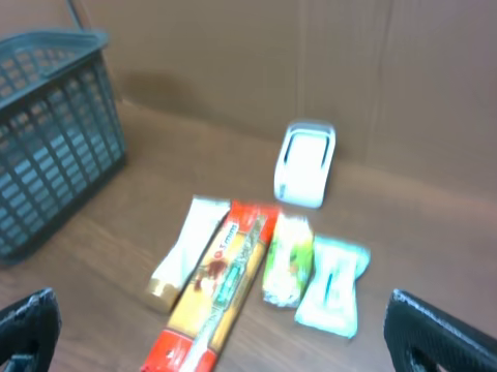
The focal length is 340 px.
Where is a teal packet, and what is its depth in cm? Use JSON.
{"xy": [325, 313], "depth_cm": 44.1}
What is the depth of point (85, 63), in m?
0.562
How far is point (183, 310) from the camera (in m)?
0.460
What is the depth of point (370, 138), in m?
0.642
